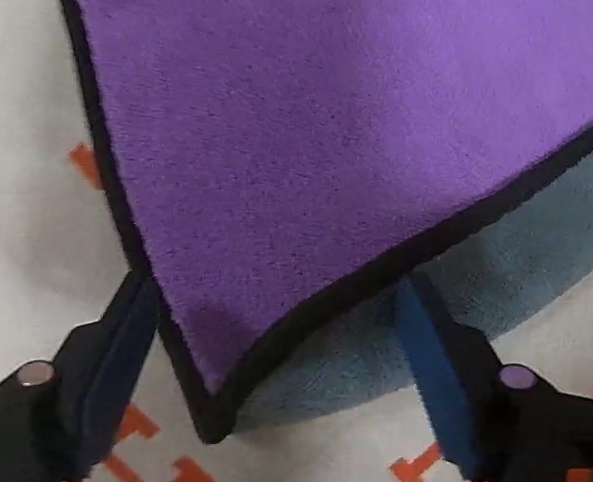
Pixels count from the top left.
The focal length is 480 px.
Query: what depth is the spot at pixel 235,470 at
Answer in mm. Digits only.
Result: 145
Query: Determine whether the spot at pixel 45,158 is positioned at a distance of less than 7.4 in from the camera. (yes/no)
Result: Yes.
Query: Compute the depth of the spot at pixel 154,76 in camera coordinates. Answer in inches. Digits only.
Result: 5.4
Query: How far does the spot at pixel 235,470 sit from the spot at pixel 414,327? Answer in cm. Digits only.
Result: 8.2
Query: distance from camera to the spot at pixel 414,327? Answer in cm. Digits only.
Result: 10.8
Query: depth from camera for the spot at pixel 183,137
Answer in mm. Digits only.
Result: 139
